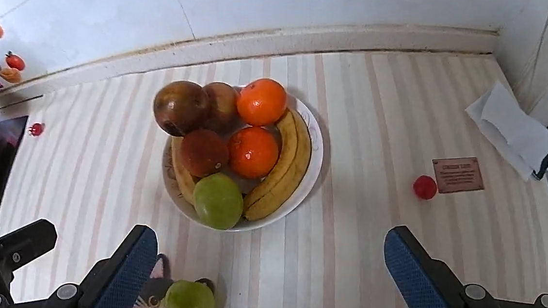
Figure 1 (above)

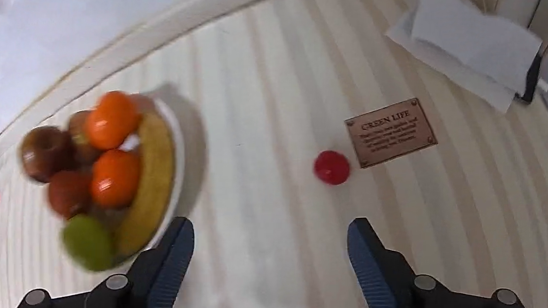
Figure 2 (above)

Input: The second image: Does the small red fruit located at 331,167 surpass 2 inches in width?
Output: Nope
